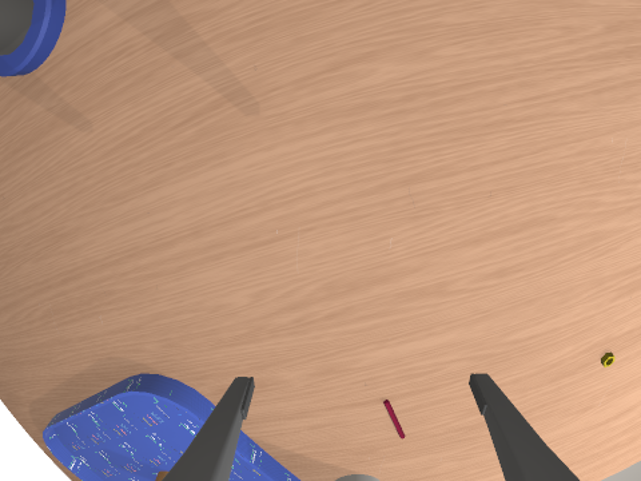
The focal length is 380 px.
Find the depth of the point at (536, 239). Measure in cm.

24.4 cm

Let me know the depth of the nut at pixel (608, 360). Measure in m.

0.283 m

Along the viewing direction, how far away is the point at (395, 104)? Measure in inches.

8.6 in

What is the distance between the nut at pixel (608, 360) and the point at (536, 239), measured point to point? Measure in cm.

17.4 cm

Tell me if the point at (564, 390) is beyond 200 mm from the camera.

Yes

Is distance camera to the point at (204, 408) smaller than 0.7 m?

Yes

